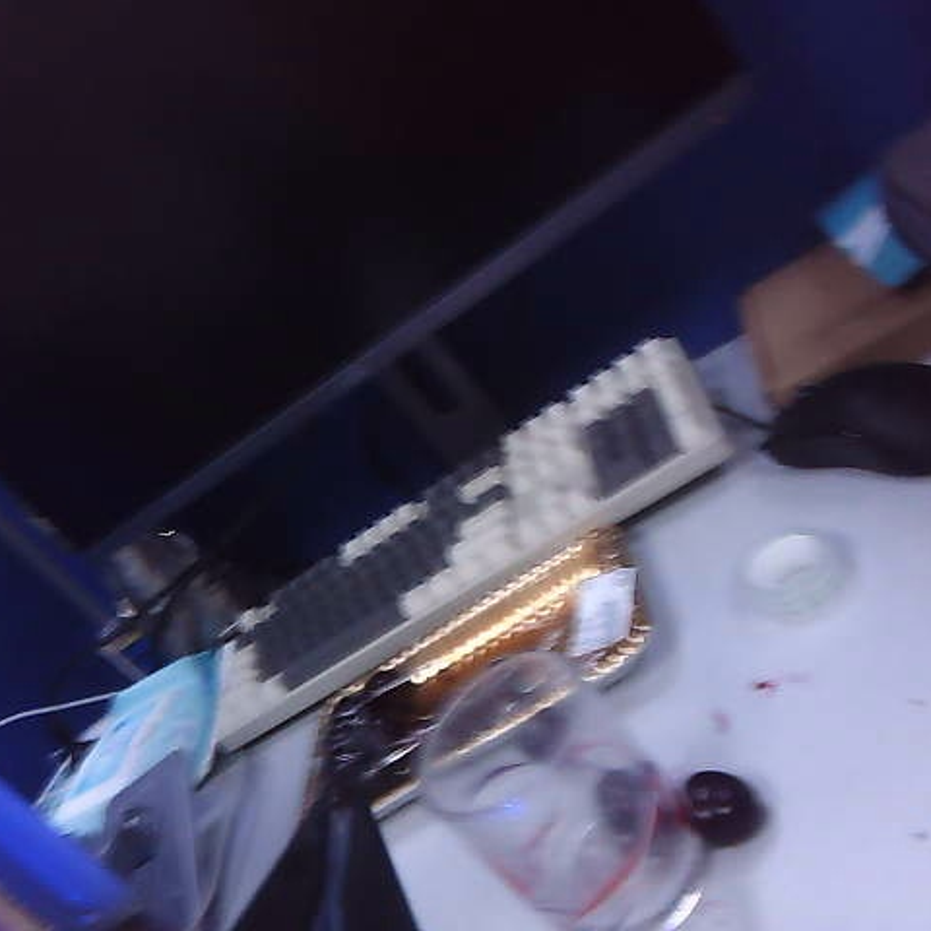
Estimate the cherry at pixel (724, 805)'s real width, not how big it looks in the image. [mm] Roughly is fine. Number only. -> 29
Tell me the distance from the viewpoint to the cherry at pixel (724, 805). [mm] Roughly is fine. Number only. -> 335
